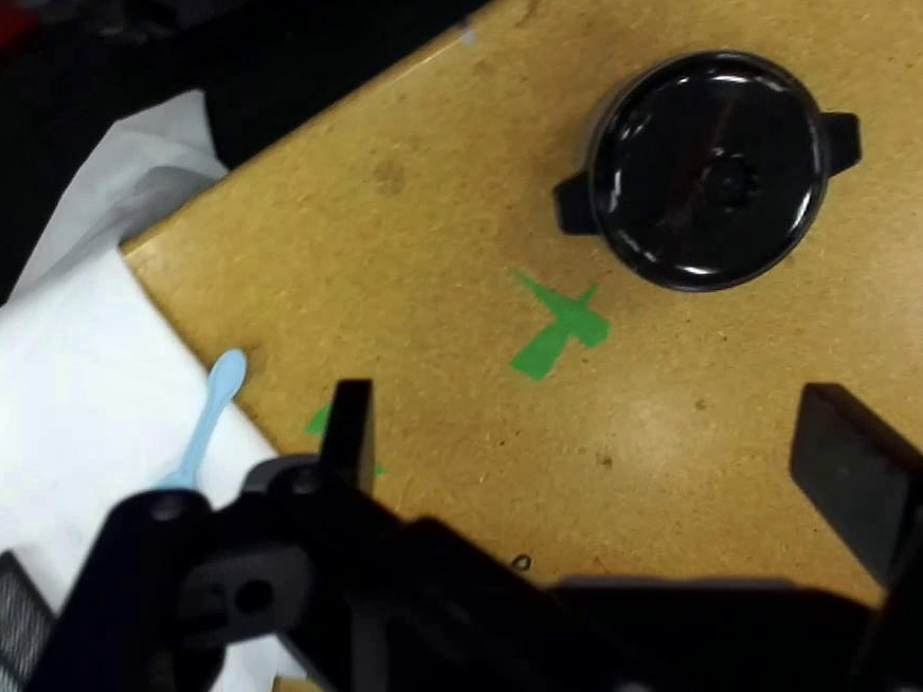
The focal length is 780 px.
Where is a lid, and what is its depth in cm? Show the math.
Location: (710, 148)
Endpoints: (589, 180), (826, 163)
Apparent span = √((826 − 589)² + (180 − 163)²) = 238 px
Physical span ≈ 11.9 cm
Depth = focal length × physical span / apparent span = 780 × 11.9 / 238 = 39.0 cm
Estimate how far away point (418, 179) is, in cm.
46.8
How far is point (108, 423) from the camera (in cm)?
50.6
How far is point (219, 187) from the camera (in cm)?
47.1
